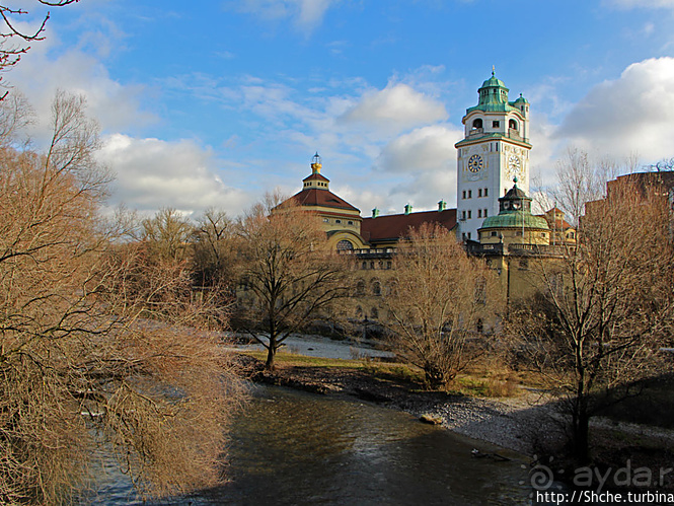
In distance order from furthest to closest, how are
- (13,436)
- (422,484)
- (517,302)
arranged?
(517,302)
(422,484)
(13,436)

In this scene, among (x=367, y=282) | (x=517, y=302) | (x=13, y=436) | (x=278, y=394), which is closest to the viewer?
(x=13, y=436)

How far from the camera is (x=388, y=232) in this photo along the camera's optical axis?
199 ft

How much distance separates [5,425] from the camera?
7146 mm

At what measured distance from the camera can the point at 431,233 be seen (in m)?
50.3

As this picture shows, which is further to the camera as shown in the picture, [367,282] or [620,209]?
[367,282]

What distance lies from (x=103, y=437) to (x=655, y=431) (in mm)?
17873

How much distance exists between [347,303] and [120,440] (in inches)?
885

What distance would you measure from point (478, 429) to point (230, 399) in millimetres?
11350

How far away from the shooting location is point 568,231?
49.2 feet

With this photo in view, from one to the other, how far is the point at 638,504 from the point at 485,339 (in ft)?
42.9

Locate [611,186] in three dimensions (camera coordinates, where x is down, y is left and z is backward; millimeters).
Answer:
(-2142, -8794, -16973)

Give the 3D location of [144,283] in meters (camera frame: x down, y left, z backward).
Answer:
(0.79, 5.00, -13.37)

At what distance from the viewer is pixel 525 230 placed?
4449 cm

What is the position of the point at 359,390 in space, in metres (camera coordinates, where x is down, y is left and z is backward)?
(6.43, -1.03, -24.31)

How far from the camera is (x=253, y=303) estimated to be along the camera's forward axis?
109 feet

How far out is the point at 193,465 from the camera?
362 inches

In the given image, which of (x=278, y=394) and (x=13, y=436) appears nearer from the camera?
(x=13, y=436)

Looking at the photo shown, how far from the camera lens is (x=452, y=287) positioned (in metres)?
24.9

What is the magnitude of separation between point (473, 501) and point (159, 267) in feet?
29.7

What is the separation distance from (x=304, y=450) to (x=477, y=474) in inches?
196

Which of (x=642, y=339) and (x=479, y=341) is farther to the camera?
(x=479, y=341)

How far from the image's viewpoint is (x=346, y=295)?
2900 cm
